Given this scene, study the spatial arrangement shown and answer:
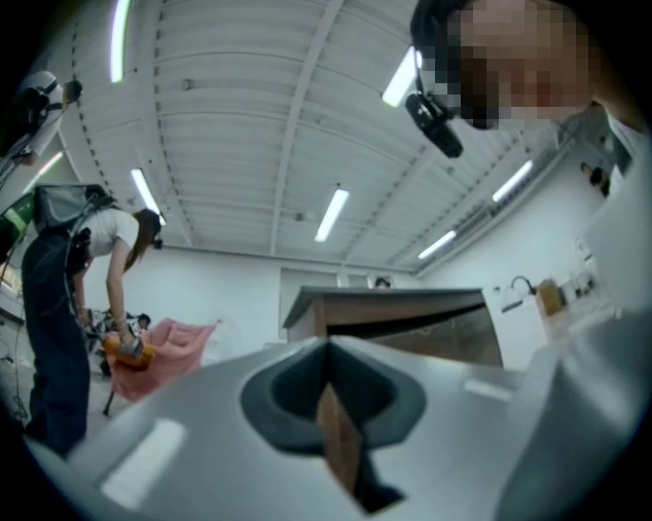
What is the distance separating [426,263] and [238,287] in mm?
5509

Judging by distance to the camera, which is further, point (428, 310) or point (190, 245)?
point (190, 245)

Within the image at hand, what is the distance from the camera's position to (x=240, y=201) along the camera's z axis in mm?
2332

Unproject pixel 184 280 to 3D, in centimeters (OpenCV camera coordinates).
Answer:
(-293.8, 40.0, 253.9)

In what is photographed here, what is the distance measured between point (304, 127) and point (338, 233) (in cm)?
216.5

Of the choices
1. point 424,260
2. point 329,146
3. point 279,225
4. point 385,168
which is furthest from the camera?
point 424,260

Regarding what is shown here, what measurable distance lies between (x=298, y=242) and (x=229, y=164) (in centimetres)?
206.5

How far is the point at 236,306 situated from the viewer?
2744 mm

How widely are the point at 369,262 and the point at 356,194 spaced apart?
2.329 meters

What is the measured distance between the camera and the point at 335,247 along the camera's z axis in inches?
148.02

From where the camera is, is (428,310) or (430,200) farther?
(430,200)

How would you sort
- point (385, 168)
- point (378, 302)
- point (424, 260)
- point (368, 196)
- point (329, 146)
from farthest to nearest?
point (424, 260) → point (368, 196) → point (385, 168) → point (329, 146) → point (378, 302)

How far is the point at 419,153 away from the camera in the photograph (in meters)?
1.823

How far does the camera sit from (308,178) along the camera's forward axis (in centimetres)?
214.6

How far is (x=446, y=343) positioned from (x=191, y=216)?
370.3cm

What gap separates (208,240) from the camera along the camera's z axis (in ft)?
9.901

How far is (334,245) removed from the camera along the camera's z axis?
368.7 cm

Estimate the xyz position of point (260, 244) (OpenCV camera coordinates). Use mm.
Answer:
(-1485, -377, 3349)

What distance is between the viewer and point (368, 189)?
2403mm

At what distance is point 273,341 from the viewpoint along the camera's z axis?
2.692 meters

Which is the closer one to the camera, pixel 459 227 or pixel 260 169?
pixel 260 169

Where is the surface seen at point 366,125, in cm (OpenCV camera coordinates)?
(50.2, -167.8, 153.2)

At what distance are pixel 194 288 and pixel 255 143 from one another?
2.882m
